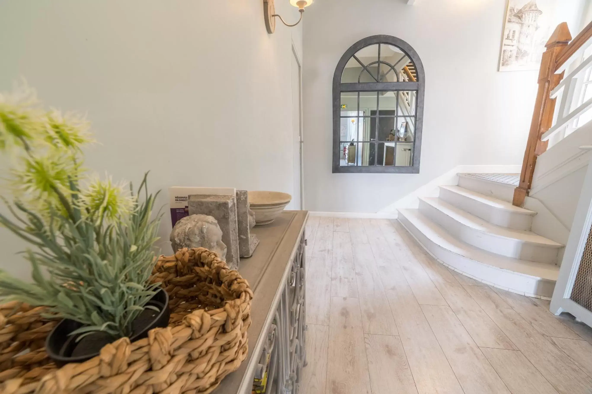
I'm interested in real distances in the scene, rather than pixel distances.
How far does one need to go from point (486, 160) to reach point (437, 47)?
162cm

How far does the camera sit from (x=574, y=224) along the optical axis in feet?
5.09

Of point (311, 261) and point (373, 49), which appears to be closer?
point (311, 261)

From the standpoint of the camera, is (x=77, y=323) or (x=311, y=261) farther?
(x=311, y=261)

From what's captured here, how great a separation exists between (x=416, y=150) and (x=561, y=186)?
63.7 inches

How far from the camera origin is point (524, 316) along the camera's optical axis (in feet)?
5.35

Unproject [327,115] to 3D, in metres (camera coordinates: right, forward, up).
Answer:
(0.44, 3.55, 1.14)

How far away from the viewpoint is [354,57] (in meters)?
3.38

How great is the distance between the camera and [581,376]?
3.97ft

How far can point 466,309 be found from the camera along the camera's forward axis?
5.61 feet

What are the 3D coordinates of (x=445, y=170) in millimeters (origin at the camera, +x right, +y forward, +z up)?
(2061, 3506, 367)

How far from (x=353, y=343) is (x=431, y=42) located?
3630mm

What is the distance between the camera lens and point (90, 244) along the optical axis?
0.24 metres

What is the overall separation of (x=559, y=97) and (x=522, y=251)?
2597mm

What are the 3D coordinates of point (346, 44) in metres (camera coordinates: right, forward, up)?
(0.66, 3.37, 2.02)

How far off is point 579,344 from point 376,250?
1.48 metres

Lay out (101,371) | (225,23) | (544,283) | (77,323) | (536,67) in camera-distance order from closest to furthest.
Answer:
(101,371) → (77,323) → (225,23) → (544,283) → (536,67)

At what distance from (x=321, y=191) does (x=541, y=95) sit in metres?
2.49

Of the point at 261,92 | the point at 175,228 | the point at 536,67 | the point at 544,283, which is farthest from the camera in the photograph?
the point at 536,67

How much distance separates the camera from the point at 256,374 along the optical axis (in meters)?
0.47

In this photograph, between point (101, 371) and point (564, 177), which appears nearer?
point (101, 371)

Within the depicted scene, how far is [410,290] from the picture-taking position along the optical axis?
192 centimetres

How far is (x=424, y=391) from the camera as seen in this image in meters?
1.16
